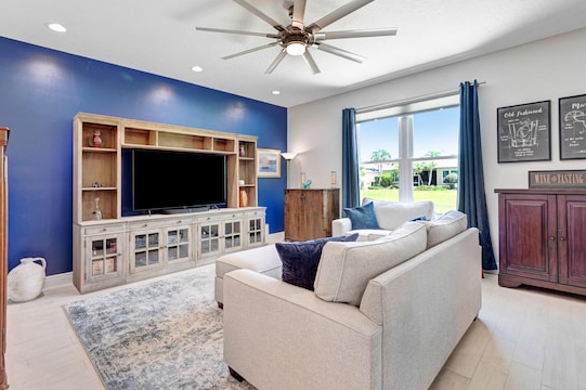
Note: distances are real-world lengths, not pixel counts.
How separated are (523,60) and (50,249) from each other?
19.5 ft

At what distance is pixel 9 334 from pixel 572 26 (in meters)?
5.89

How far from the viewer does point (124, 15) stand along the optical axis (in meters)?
2.62

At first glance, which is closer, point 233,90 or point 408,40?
point 408,40

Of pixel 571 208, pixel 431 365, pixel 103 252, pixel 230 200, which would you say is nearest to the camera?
pixel 431 365

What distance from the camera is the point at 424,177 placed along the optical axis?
172 inches

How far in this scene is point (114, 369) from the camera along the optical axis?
71.6 inches

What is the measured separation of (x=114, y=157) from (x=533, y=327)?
4.66 m

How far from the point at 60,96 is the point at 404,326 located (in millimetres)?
4222

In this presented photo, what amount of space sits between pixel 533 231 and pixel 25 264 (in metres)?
5.27

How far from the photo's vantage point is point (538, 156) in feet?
10.6

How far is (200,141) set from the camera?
4.55 meters

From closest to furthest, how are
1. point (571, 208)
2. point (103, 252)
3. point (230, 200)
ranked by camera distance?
point (571, 208)
point (103, 252)
point (230, 200)

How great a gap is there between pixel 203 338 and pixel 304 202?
3168 millimetres

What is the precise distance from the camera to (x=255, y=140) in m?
4.97

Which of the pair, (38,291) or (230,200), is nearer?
(38,291)

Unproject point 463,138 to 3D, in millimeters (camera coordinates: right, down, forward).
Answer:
(2209, -744, 3697)

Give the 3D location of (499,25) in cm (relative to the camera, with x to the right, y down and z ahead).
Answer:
(211, -173, 287)

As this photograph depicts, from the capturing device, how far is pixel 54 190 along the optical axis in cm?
334

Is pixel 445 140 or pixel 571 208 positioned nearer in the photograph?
pixel 571 208

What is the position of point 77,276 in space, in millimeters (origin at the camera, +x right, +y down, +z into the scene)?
(-2404, 907, 3202)

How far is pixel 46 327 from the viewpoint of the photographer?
2.37m

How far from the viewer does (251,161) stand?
504 cm
